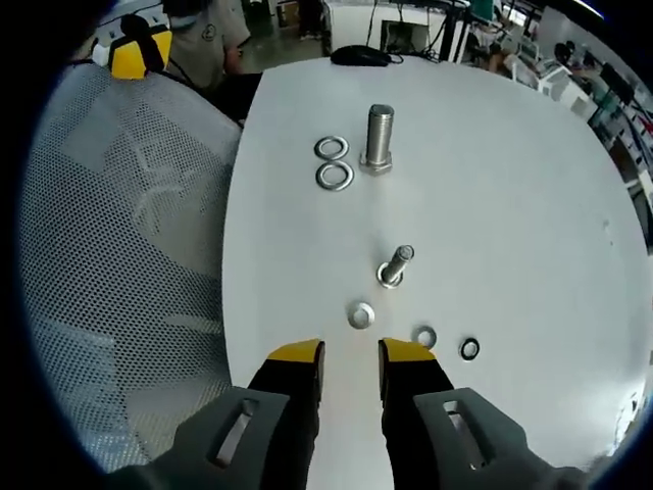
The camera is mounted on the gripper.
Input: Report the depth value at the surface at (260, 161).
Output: 21.3 cm, roughly.
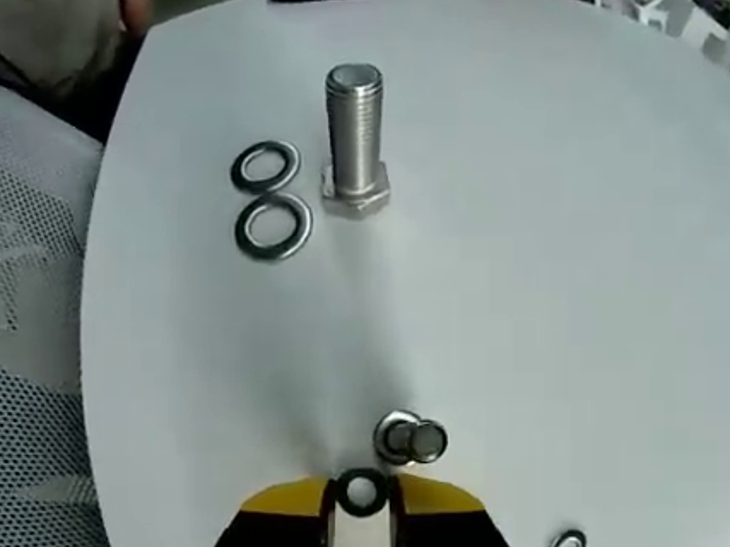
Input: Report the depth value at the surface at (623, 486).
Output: 11.0 cm, roughly.
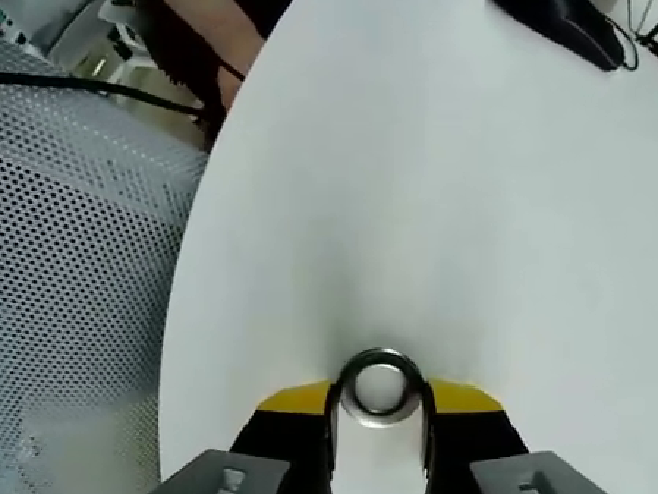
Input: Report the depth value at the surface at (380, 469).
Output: 11.6 cm, roughly.
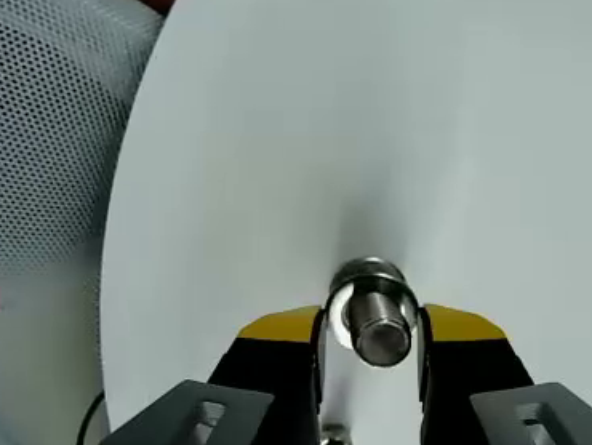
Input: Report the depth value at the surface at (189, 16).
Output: 16.9 cm, roughly.
